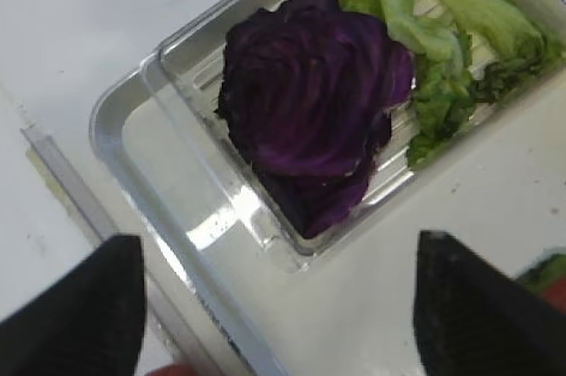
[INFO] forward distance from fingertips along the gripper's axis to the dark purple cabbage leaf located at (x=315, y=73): 18.5 centimetres
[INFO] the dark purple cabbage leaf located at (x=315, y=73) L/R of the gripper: Right
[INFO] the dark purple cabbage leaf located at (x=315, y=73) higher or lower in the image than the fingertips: Higher
